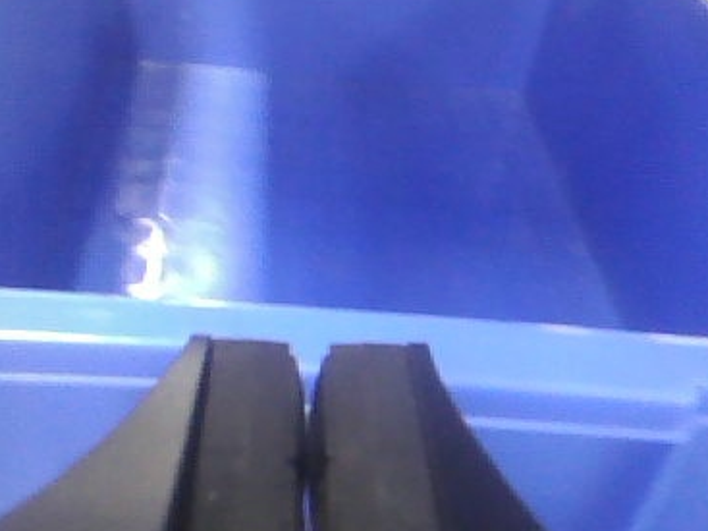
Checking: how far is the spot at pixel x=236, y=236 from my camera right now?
Estimated at 53.3 centimeters.

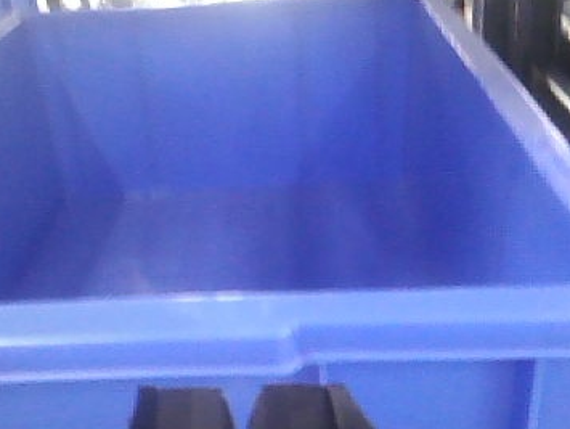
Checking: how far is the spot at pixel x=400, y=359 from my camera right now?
Estimated at 24.8 centimeters.

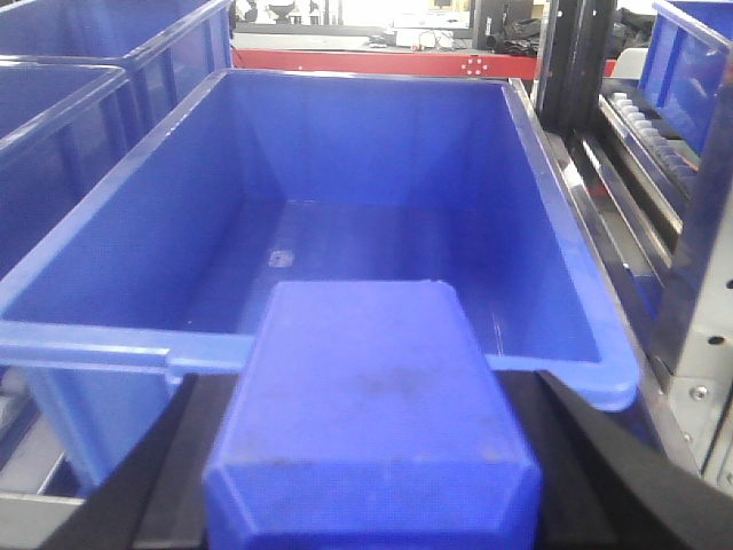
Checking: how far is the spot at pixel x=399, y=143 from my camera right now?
Estimated at 70.0 centimeters.

